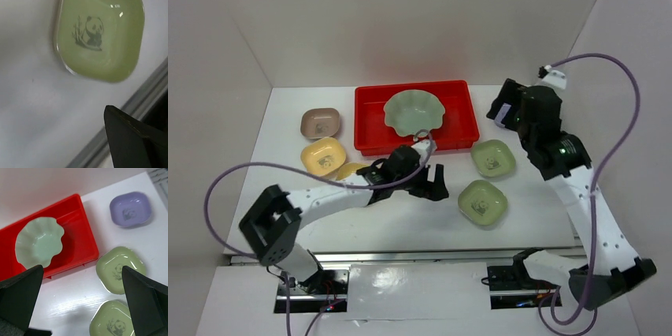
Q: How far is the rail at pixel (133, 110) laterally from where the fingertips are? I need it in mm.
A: Right: 141 mm
